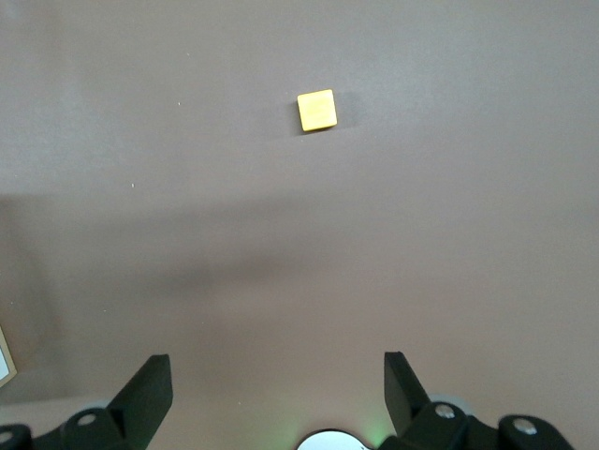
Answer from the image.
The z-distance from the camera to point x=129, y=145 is 58.3 cm.
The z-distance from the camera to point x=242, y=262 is 62.3 cm.
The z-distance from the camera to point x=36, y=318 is 66.1 cm.
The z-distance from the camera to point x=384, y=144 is 57.0 cm.
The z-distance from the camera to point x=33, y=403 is 70.6 cm.
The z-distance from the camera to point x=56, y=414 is 71.1 cm.
